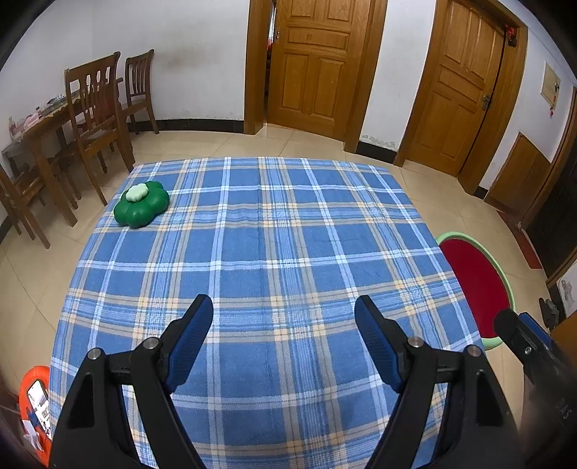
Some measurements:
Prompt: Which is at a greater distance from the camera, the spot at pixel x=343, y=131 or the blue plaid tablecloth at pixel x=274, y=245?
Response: The spot at pixel x=343, y=131 lies farther out.

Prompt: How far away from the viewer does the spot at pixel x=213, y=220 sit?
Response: I'd say 29.7 cm.

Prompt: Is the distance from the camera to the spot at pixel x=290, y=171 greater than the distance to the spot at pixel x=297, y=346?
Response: yes

